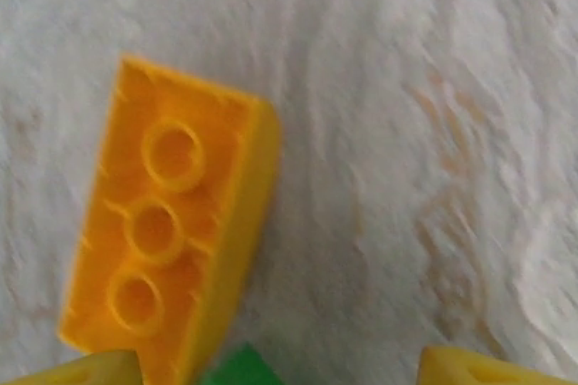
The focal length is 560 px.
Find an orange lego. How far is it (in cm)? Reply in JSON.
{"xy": [187, 166], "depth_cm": 11.2}
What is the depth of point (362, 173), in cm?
11.7
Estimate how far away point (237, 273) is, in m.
0.118
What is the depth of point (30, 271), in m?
0.155
